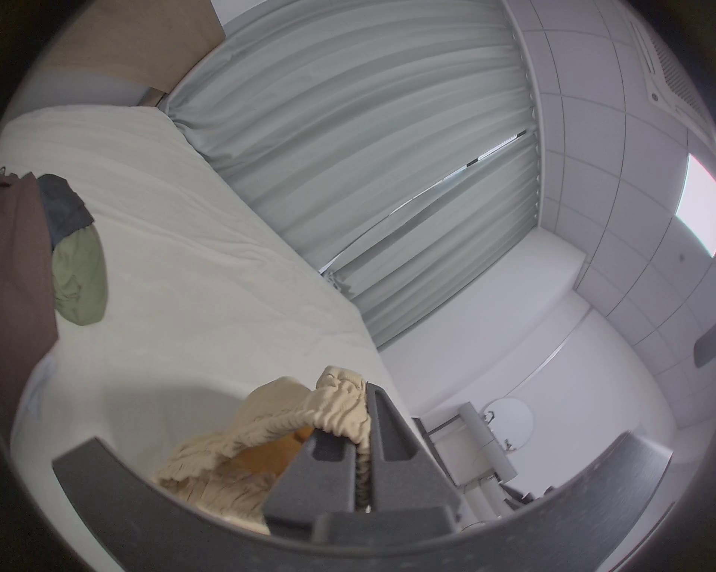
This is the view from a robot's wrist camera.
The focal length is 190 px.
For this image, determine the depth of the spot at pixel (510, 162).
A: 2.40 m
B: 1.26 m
B: 1.26 m
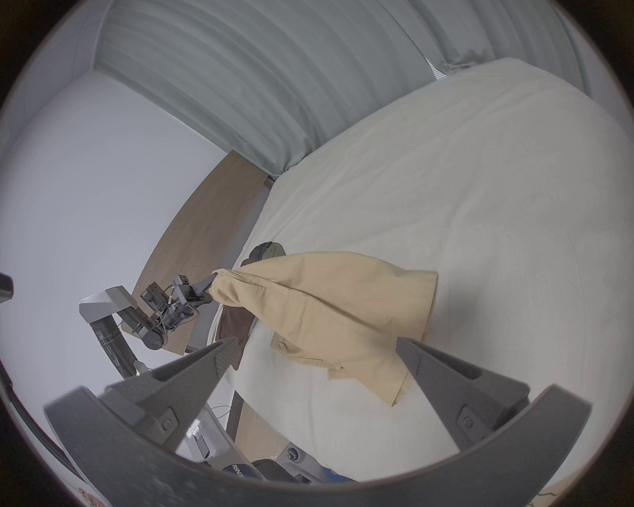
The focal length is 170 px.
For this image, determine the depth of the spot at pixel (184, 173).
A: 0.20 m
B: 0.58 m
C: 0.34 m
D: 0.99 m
D: 0.99 m
